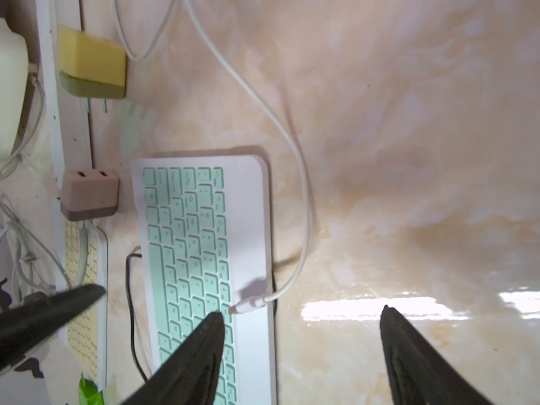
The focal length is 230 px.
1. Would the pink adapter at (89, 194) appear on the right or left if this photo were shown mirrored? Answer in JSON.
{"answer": "right"}
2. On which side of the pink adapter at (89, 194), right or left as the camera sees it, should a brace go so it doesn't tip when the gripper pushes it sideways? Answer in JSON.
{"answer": "left"}
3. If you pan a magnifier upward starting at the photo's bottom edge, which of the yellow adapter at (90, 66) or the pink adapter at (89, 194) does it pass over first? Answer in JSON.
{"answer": "the pink adapter"}
